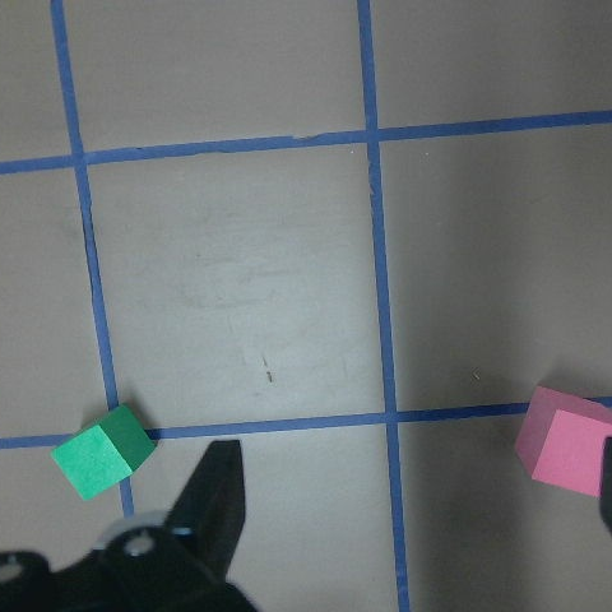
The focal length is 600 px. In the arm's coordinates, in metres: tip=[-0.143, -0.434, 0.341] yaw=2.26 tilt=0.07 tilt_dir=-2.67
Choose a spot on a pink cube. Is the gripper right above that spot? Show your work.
Pink cube: pixel (571, 440)
Going straight down, the gripper lands at: (396, 293)
Offset right in the image ≈ 0.131 m
Offset up in the image ≈ -0.107 m
Image right, in the arm's axes = (cos(yaw), sin(yaw)) = (cos(2.26), sin(2.26)) = (-0.636, 0.772)
Image up, in the arm's axes = (-sin(yaw), cos(yaw)) = (-0.772, -0.636)
Move = offset right × image right + offset up × image up = 0.131 × (-0.636, 0.772) + (-0.107) × (-0.772, -0.636) = (-0.001, 0.169) m
Target = tip + move = (-0.143, -0.434) + (-0.001, 0.169) = (-0.144, -0.265) m
Distance to move = √((-0.001)² + 0.169²) = 0.169 m
Lined up (within 0.02 m)? 0.169 ≥ 0.02, so no
